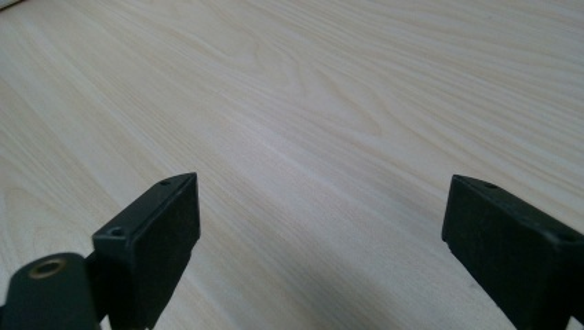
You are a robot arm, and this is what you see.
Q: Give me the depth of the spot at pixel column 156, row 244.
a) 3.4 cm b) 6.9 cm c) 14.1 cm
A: b) 6.9 cm
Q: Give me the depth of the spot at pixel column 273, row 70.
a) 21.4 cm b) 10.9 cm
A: a) 21.4 cm
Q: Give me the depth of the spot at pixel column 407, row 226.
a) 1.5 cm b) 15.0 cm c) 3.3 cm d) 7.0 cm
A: b) 15.0 cm
